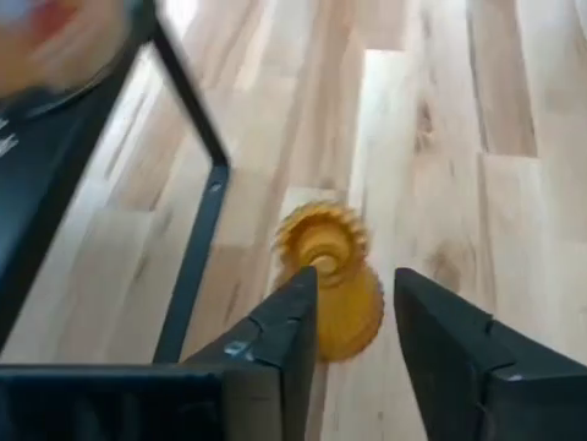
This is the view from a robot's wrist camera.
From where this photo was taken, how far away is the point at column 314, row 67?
Roughly 32.0 cm from the viewpoint.
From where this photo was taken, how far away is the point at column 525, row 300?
Roughly 22.0 cm from the viewpoint.
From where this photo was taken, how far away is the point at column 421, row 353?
Roughly 8.3 cm from the viewpoint.
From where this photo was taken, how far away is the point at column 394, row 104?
Roughly 29.5 cm from the viewpoint.
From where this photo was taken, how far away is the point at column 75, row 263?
Roughly 26.1 cm from the viewpoint.
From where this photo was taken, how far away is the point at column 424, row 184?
Roughly 26.2 cm from the viewpoint.
